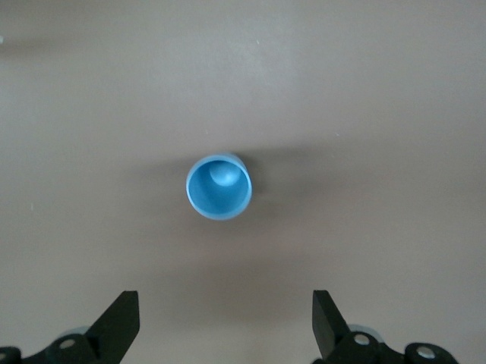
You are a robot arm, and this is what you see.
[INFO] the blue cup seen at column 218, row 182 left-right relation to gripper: left
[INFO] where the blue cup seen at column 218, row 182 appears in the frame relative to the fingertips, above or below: above
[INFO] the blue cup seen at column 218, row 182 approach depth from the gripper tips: 29.6 centimeters
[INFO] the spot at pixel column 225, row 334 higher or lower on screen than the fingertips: lower
